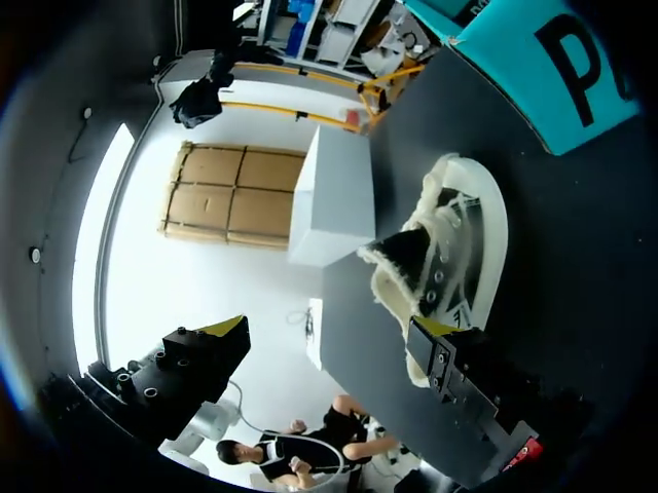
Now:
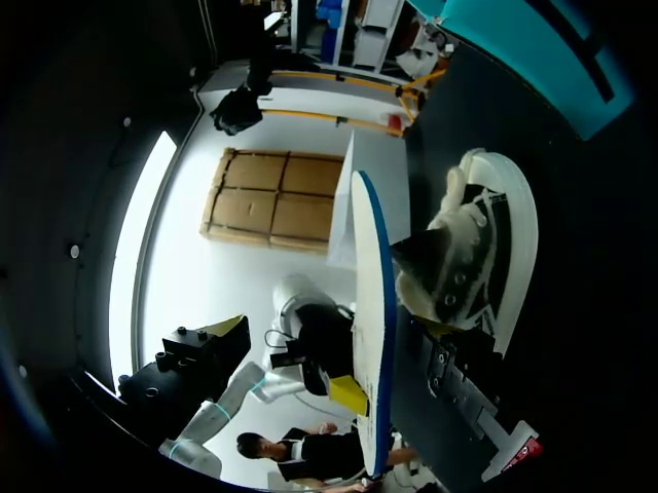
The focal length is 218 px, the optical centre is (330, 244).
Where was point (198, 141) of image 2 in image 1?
[156, 134]
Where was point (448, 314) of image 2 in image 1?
[430, 310]
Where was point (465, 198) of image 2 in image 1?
[440, 201]
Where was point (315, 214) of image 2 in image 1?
[271, 209]
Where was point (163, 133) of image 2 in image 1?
[122, 125]
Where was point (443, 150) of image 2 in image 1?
[412, 152]
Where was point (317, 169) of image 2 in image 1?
[274, 164]
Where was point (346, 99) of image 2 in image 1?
[308, 93]
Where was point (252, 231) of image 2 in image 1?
[209, 228]
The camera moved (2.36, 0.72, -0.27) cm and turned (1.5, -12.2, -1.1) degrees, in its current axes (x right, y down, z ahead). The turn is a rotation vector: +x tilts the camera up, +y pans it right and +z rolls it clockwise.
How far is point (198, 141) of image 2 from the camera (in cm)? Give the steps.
Match in image 1: (156, 134)
Lens distortion: too large to triangulate
Depth by eye ~ 181.8 cm
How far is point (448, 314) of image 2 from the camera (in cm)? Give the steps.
Match in image 1: (430, 310)
Lens distortion: too large to triangulate
Depth by eye ~ 14.0 cm
